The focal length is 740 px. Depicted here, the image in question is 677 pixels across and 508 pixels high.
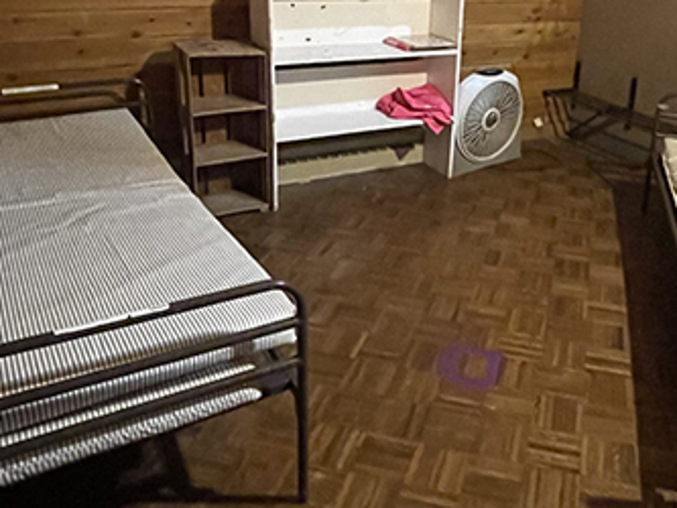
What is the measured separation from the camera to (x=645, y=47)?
401cm

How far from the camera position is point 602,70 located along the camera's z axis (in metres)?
4.36

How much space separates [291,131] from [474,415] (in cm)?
193

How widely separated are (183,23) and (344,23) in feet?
2.64

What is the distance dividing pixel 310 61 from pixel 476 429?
6.41ft

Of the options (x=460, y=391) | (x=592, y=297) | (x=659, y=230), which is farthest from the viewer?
(x=659, y=230)

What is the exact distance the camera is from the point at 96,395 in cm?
160

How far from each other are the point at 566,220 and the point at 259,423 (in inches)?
77.2

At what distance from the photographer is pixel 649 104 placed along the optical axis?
13.3 feet

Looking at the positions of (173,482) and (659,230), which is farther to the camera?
(659,230)

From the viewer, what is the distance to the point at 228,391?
1.72 meters

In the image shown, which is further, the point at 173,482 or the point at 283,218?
the point at 283,218

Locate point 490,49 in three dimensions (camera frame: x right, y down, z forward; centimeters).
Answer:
(91, -122, 426)

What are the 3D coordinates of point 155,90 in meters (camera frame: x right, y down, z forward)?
(-0.83, -0.75, 3.50)

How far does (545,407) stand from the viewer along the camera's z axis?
2220mm

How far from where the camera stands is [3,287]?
6.15ft

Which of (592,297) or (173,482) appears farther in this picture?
(592,297)

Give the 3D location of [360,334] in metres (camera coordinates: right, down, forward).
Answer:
(0.08, 0.28, 2.60)

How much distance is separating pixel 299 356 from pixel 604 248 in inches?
78.0

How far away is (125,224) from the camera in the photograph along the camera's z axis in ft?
7.30

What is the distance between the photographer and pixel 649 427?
6.94 ft

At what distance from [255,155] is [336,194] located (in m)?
0.51

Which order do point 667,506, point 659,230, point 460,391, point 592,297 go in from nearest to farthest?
1. point 667,506
2. point 460,391
3. point 592,297
4. point 659,230
